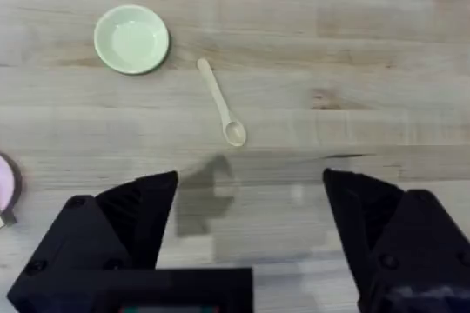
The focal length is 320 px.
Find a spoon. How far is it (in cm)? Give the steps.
Pixel: (232, 127)
Edges: (198, 60), (241, 145)
Size in pixels = √((241 − 198)² + (145 − 60)²) = 95 px
True size ≈ 11.0 cm
Depth = focal length × true size ÷ size in pixels = 320 × 11.0 ÷ 95 = 37.1 cm
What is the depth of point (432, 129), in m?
0.41
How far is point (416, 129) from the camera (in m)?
0.41
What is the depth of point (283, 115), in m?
0.38
